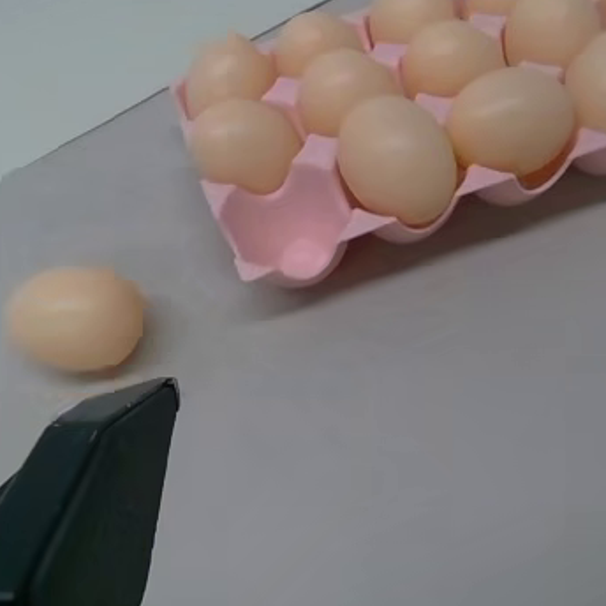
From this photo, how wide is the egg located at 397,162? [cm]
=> 4.6 cm
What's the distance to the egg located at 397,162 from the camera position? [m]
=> 0.237 m
